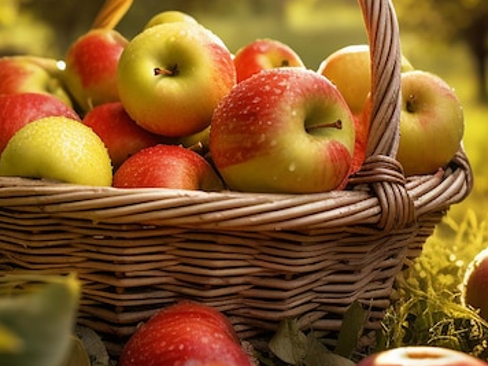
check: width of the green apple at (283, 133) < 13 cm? Yes.
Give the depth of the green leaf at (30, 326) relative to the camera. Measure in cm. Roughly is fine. 51 cm, roughly.
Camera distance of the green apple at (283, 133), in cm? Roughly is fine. Looks like 72 cm.
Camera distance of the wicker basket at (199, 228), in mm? 686 mm from the camera.
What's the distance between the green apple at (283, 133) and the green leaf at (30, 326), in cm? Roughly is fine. approx 24 cm
